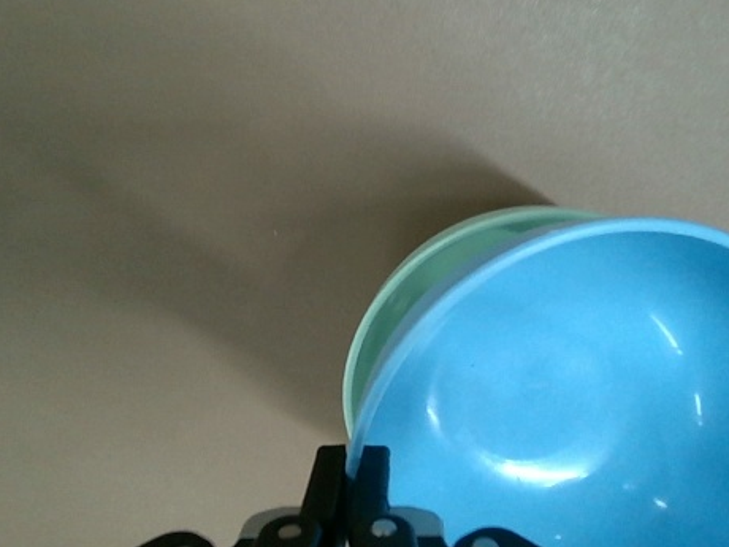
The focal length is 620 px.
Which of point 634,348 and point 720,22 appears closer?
point 634,348

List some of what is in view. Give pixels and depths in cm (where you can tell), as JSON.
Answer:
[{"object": "blue bowl", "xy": [609, 417], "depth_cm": 18.4}, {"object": "green bowl", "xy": [409, 290]}]

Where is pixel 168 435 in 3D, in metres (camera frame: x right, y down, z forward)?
(-0.087, 0.072, 0.281)

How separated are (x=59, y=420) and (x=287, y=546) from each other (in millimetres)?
202

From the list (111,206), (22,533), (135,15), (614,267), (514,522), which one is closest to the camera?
(614,267)

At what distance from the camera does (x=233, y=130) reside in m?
0.232

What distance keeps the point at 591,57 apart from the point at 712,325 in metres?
0.114

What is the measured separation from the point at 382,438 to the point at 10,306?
17.4cm

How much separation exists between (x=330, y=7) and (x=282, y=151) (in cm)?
5.5

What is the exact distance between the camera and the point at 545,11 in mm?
217

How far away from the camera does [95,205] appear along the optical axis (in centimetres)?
24.2

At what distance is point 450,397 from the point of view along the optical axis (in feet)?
0.607

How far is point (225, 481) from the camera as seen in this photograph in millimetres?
290

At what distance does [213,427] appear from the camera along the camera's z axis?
0.279 m

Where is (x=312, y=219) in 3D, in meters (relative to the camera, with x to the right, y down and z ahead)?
(-0.020, -0.021, 0.245)

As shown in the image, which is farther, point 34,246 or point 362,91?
point 34,246

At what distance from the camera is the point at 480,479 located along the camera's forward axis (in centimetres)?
18.9

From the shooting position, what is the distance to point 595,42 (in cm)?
22.0
